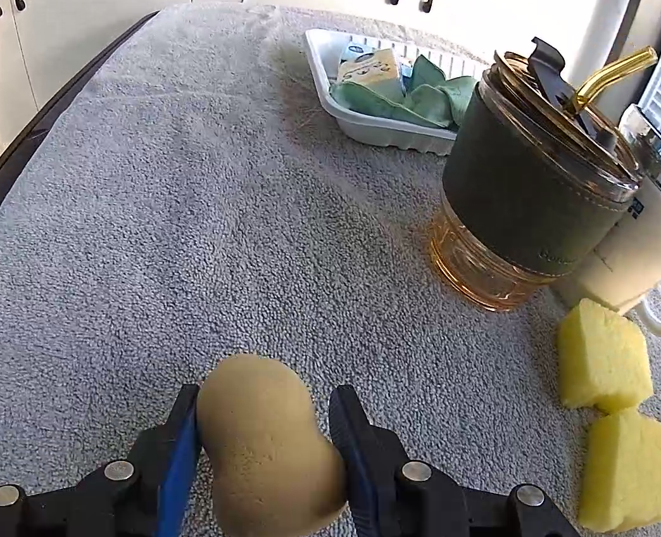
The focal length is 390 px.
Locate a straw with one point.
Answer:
[605,78]

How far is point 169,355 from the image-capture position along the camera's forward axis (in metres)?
0.145

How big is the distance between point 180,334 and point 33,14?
79.1 cm

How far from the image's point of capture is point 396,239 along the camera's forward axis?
20.9cm

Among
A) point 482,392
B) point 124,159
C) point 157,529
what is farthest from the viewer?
point 124,159

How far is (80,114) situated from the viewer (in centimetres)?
24.2

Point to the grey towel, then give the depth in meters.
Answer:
(174,248), 0.178 meters

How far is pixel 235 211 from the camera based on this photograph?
203 mm

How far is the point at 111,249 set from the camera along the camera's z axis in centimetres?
17.2

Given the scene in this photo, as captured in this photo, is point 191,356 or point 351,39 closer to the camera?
point 191,356

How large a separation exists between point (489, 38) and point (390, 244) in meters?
0.662

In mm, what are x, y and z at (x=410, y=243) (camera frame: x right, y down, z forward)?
(44, -14, 213)

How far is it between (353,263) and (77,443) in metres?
0.150

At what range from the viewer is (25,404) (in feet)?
0.377

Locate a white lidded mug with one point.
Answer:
(642, 242)

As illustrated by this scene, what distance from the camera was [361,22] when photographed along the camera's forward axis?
1.633ft

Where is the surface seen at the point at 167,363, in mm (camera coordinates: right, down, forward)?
(-65, 38, 143)

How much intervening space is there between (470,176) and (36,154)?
0.892 ft

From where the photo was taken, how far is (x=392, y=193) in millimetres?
237

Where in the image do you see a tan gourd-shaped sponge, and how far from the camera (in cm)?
(269, 457), 8.0 cm

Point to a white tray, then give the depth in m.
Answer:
(370, 121), 0.232 m

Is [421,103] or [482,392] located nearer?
[482,392]
